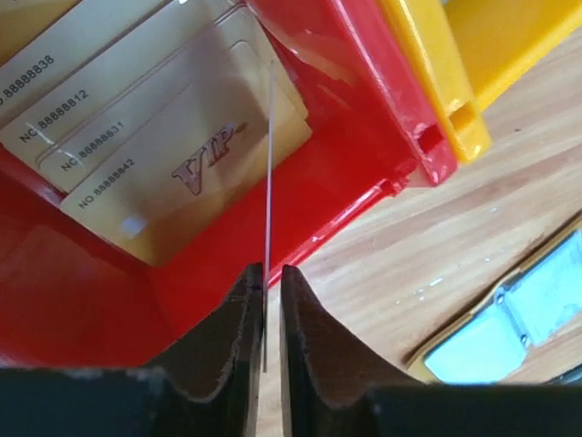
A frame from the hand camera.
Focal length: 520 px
**Question:** What distance is there between point x=183, y=224 and point x=461, y=214?
a: 3.1 inches b: 6.3 inches
**Answer:** b: 6.3 inches

**Question:** What distance is there between point x=527, y=17 and point x=356, y=224?
a: 8.0 inches b: 4.6 inches
**Answer:** b: 4.6 inches

**Question:** What distance is there between point x=182, y=76 and point x=508, y=143?
a: 15.7 inches b: 7.2 inches
**Answer:** b: 7.2 inches

**Question:** What depth does the camera see point x=356, y=224 at?
a: 10.1 inches b: 4.8 inches
**Answer:** a: 10.1 inches

**Question:** How much greater is the camera distance to point x=461, y=214 than to point x=182, y=76?
a: 7.0 inches b: 4.8 inches
**Answer:** b: 4.8 inches

